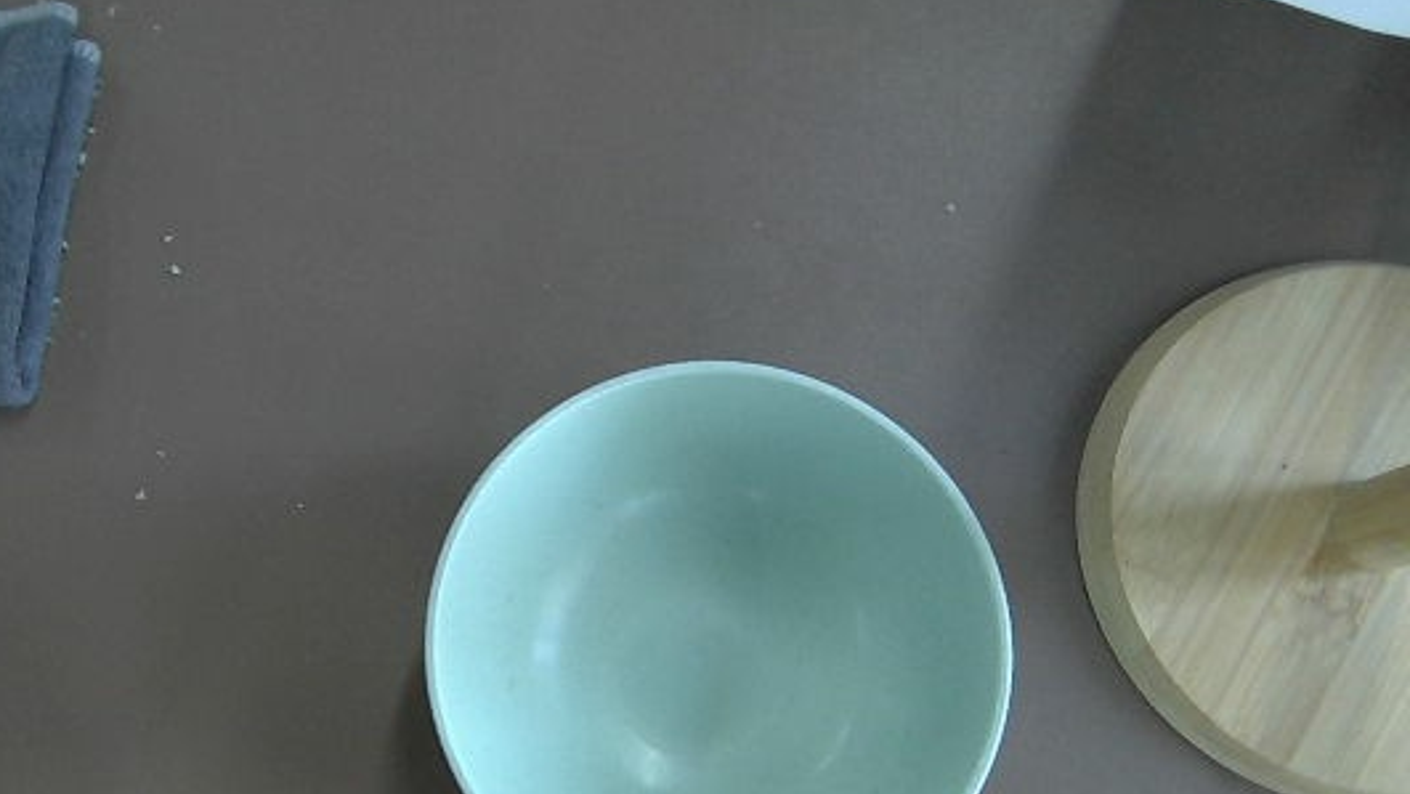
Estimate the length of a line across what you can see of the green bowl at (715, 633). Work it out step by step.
Physical size ≈ 13.3 cm
Opposite edges: (428, 651), (1010, 651)
Size in pixels = 1010 - 428 = 582 px
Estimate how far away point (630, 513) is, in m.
0.325
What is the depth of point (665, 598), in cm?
33.2
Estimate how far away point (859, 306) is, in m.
0.353
